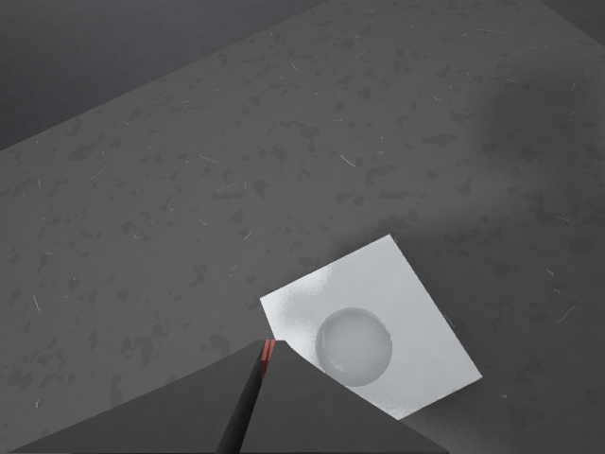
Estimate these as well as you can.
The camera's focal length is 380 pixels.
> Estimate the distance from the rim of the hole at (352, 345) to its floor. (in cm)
0.7 cm
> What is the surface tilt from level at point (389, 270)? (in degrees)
0°
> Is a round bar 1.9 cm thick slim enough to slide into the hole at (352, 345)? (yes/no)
yes
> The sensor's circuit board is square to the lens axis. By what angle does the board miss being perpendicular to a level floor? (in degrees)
59°
